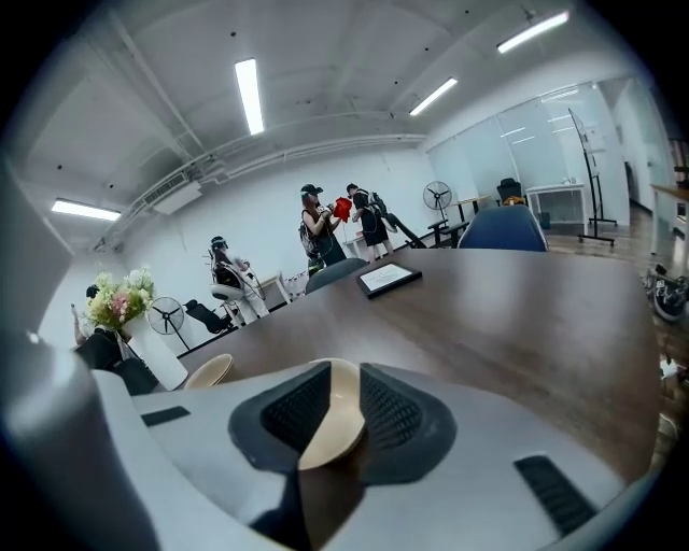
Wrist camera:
**Question:** Compute the depth of the spot at pixel x=273, y=153 in camera coordinates.
A: 4.06 meters
B: 2.21 meters
**Answer:** B: 2.21 meters

**Question:** I want to know how far the spot at pixel x=287, y=215 is from the camera.
A: 2.92 meters
B: 11.96 meters
C: 1.44 meters
D: 5.90 meters
**Answer:** A: 2.92 meters

**Question:** how far apart the spot at pixel x=287, y=215 and the spot at pixel x=281, y=212
A: 0.21 meters
B: 0.14 meters
**Answer:** B: 0.14 meters

**Question:** The spot at pixel x=281, y=212 — depth?
A: 11.49 meters
B: 2.87 meters
C: 5.74 meters
D: 22.98 meters
**Answer:** B: 2.87 meters

**Question:** If I'm looking through this camera, how far away is the spot at pixel x=223, y=161?
A: 1.97 meters
B: 2.99 meters
C: 1.30 meters
**Answer:** A: 1.97 meters

